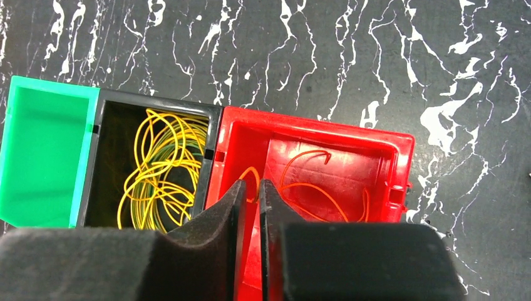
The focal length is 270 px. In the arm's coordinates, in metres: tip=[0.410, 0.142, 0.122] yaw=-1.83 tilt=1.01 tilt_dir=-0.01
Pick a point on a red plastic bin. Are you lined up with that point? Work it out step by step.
Red plastic bin: at (264, 137)
Going straight down, the gripper lands at: (297, 182)
Error right in the picture ≈ -0.024 m
Error up in the picture ≈ 0.039 m
Picture right, in the arm's axes = (cos(yaw), sin(yaw)) = (cos(-1.83), sin(-1.83)) = (-0.256, -0.967)
Picture up, in the arm's axes = (-sin(yaw), cos(yaw)) = (0.967, -0.256)
Move = error right × picture right + error up × picture up = -0.024 × (-0.256, -0.967) + 0.039 × (0.967, -0.256) = (0.044, 0.013) m
New position = tip + move = (0.410, 0.142) + (0.044, 0.013) = (0.454, 0.155) m
Length of the move = √(0.044² + 0.013²) = 0.046 m
Lined up (within 0.02 m)? 0.046 ≥ 0.02, so no
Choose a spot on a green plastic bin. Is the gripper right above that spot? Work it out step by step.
Green plastic bin: at (50, 111)
Going straight down, the gripper lands at: (297, 182)
Error right in the picture ≈ -0.262 m
Error up in the picture ≈ 0.078 m
Picture right, in the arm's axes = (cos(yaw), sin(yaw)) = (cos(-1.83), sin(-1.83)) = (-0.256, -0.967)
Picture up, in the arm's axes = (-sin(yaw), cos(yaw)) = (0.967, -0.256)
Move = error right × picture right + error up × picture up = -0.262 × (-0.256, -0.967) + 0.078 × (0.967, -0.256) = (0.142, 0.233) m
New position = tip + move = (0.410, 0.142) + (0.142, 0.233) = (0.552, 0.375) m
Length of the move = √(0.142² + 0.233²) = 0.273 m
Lined up (within 0.02 m)? 0.273 ≥ 0.02, so no
